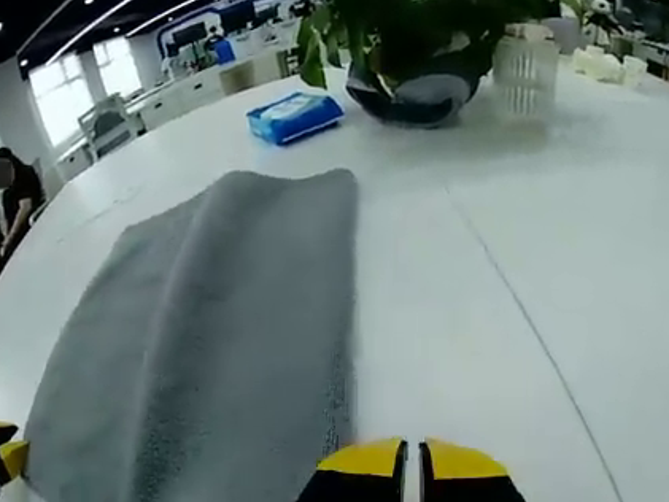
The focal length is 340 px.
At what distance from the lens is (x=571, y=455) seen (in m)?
0.106

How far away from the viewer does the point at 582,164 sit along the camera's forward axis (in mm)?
283

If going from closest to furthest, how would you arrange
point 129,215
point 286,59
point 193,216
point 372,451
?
point 372,451 < point 193,216 < point 129,215 < point 286,59

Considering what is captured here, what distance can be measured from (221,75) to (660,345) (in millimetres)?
2853

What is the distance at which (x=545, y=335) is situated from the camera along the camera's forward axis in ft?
0.520

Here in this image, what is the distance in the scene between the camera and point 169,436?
0.164 meters

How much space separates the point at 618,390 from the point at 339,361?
0.161 meters

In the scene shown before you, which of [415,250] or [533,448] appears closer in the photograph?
[533,448]

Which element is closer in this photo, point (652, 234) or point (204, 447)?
point (204, 447)

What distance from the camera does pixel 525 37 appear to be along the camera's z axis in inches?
10.72

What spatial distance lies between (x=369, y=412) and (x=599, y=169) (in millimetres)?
339

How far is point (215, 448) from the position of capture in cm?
15.7

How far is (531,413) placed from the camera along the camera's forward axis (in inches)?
5.08

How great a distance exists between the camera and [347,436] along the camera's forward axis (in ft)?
0.490

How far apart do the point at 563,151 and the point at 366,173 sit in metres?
0.231

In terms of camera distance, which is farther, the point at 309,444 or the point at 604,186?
the point at 604,186

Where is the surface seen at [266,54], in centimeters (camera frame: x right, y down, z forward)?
(-70.3, -176.4, 263.1)

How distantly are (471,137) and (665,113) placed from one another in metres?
0.514

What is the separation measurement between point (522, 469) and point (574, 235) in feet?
0.599

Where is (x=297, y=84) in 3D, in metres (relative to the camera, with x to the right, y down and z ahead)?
(-0.115, -0.439, 0.813)

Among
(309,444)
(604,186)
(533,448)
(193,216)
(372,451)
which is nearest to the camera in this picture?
(372,451)

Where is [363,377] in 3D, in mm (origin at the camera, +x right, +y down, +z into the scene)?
(14, 69, 173)

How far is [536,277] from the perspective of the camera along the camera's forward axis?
0.628 ft
